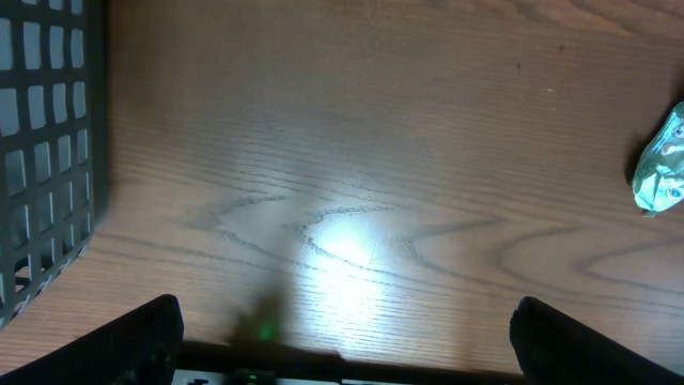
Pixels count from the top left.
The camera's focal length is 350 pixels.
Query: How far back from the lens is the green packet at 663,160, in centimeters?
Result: About 31.0 cm.
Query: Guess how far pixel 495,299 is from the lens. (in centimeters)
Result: Its depth is about 38.5 cm.
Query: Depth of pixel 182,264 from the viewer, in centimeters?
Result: It's roughly 36.5 cm from the lens.
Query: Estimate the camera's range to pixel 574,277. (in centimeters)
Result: It's 37.6 cm away.
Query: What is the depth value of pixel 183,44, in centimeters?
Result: About 29.5 cm from the camera.
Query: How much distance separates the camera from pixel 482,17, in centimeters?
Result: Approximately 29.0 cm.
